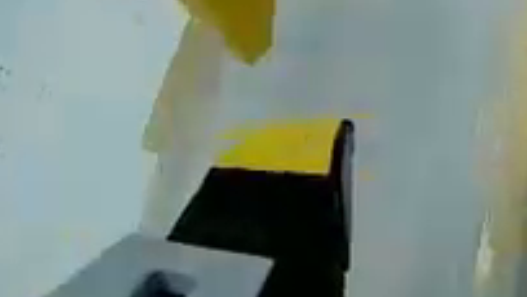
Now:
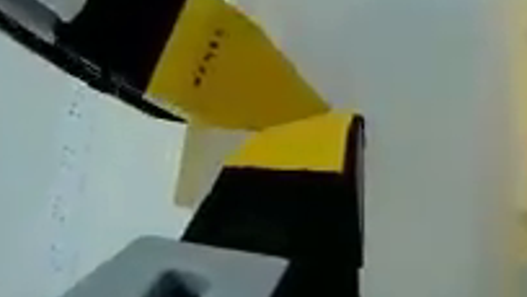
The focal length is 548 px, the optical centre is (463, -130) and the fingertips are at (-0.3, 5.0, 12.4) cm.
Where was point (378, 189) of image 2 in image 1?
[365, 191]
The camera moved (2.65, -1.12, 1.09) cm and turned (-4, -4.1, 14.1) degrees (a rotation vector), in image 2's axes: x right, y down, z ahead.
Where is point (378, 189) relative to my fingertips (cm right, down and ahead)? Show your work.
Same point in image 1: (365, 191)
Lens distortion: too large to triangulate
Depth ~ 18.1 cm
Right of the camera ~ -3.2 cm
Down from the camera ~ 12.1 cm
Offset = (right, down, depth) - fingertips = (-3.2, 12.1, 18.1) - (-0.3, 5.0, 12.4) = (-2.9, 7.1, 5.7) cm
Would the fingertips close on that exact spot? no
